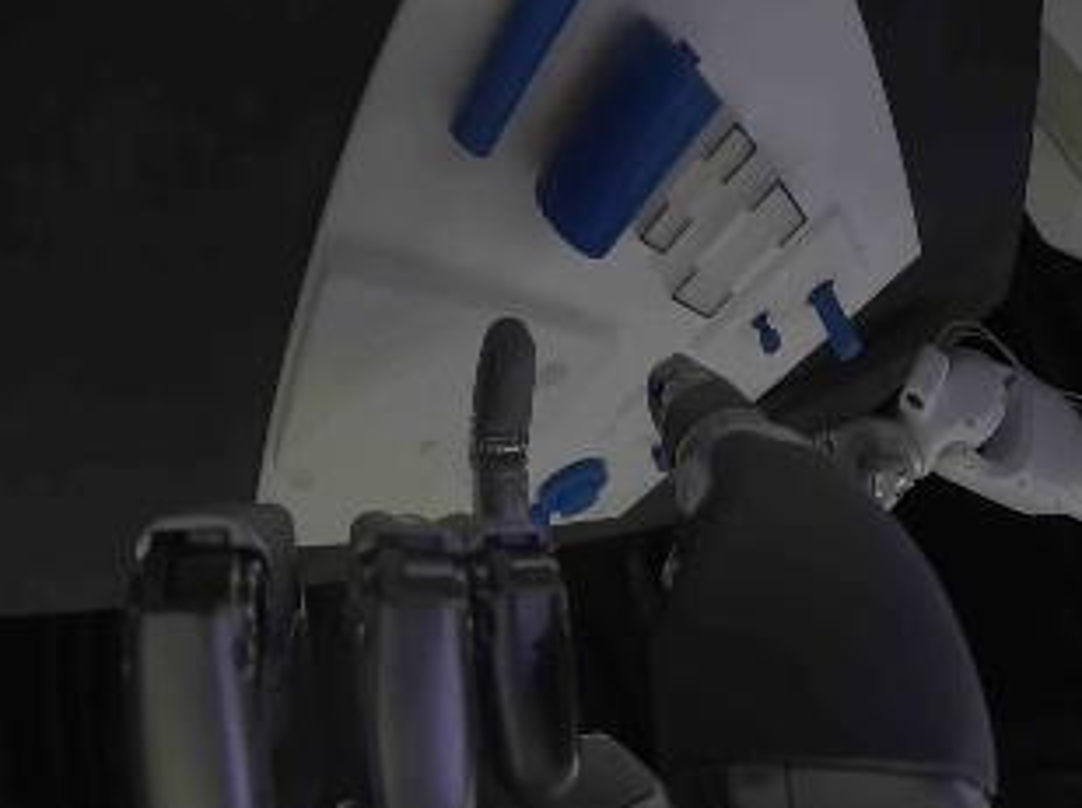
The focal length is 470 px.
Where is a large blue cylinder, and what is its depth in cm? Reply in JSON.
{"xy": [656, 99], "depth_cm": 12.0}
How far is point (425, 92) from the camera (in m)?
0.119
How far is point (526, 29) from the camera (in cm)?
10.3
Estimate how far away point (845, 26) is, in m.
0.141
